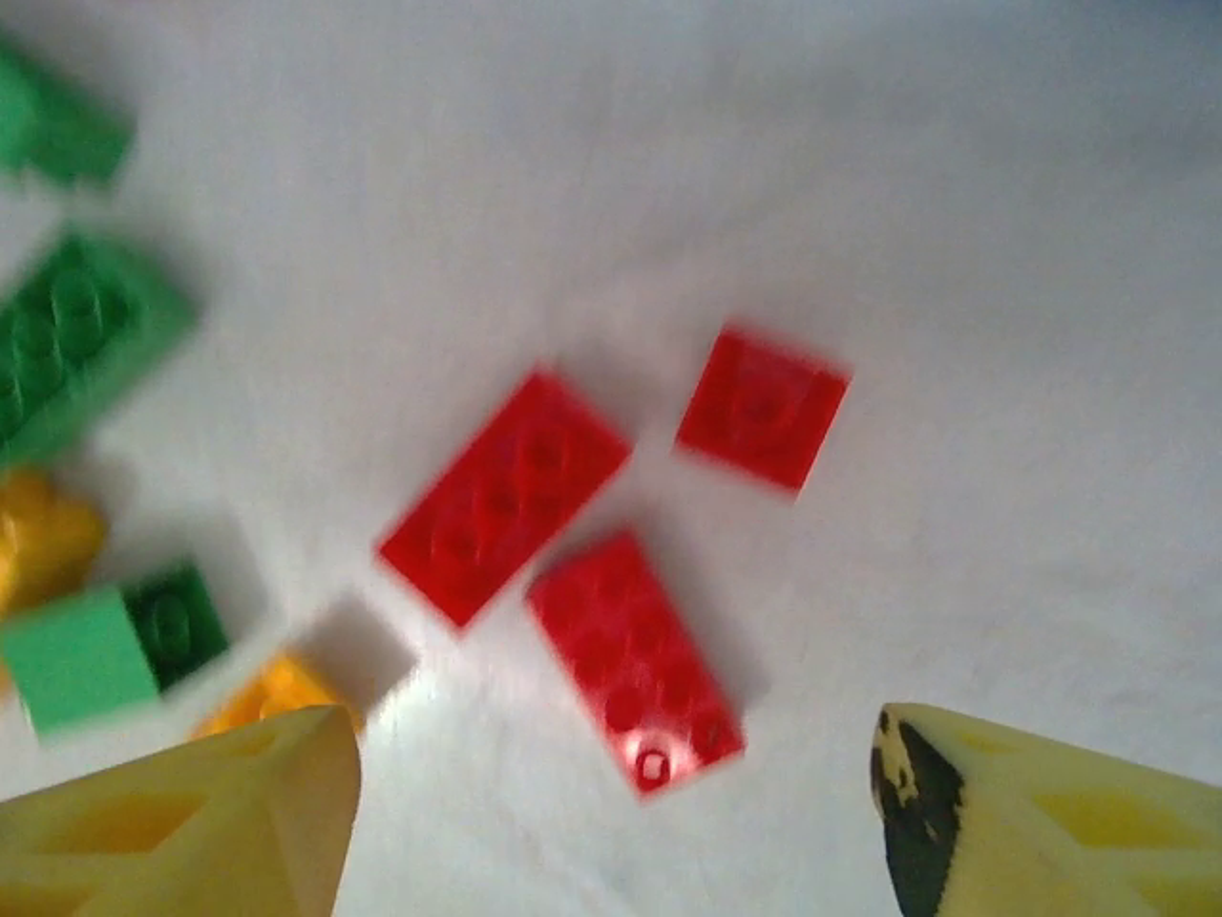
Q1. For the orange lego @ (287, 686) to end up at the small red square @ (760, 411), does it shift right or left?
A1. right

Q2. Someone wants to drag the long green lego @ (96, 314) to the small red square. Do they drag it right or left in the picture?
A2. right

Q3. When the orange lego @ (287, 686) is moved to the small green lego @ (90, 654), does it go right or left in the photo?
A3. left

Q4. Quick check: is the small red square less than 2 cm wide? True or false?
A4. false

